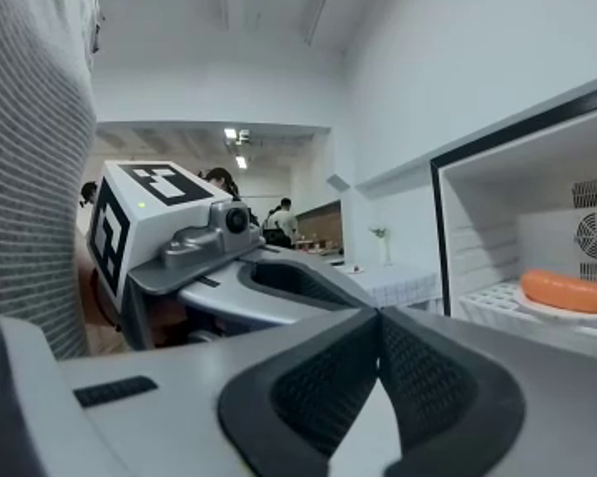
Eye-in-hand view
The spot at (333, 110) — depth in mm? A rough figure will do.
2367 millimetres
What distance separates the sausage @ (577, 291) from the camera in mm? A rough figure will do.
187 millimetres
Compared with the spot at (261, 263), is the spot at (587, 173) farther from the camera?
yes
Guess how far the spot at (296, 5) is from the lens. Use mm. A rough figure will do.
1840 millimetres
